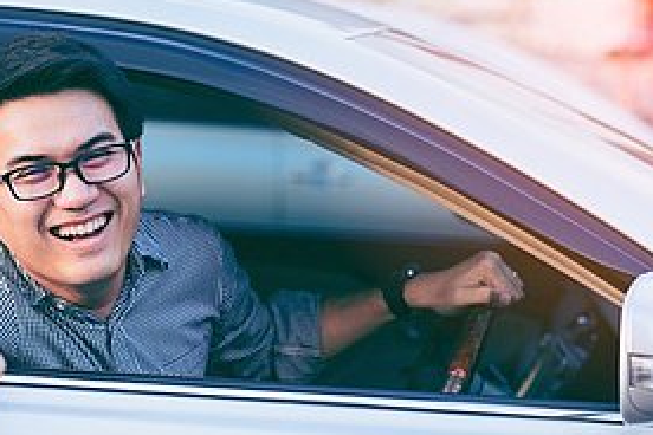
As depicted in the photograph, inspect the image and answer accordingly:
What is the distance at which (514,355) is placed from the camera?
2851 millimetres

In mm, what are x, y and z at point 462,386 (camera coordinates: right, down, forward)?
(187, 234, 2495)

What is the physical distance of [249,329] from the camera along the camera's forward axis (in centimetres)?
262

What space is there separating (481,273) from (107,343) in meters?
0.56

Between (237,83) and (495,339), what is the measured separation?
2.91 feet

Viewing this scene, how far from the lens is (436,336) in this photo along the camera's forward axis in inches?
105

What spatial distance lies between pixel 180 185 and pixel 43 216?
2911mm

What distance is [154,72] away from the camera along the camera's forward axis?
2.17 meters

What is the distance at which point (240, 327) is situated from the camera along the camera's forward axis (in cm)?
260

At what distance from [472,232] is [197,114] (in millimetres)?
2353

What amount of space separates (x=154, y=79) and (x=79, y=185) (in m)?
0.16

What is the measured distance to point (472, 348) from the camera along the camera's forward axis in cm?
258

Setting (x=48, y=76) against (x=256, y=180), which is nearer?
(x=48, y=76)

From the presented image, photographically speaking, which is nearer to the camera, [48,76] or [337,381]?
[48,76]

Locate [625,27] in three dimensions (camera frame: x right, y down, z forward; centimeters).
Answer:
(401, -256, 2433)

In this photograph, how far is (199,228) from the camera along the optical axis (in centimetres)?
263

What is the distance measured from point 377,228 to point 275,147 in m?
1.86

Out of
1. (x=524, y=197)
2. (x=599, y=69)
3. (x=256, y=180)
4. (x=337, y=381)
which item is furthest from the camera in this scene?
(x=599, y=69)

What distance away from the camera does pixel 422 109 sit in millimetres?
2095

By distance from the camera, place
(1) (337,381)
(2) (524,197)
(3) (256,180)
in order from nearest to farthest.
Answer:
(2) (524,197) < (1) (337,381) < (3) (256,180)

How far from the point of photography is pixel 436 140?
6.81 feet

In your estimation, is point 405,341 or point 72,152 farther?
point 405,341

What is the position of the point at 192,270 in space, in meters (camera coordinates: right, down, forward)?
(-0.19, 0.08, 2.52)
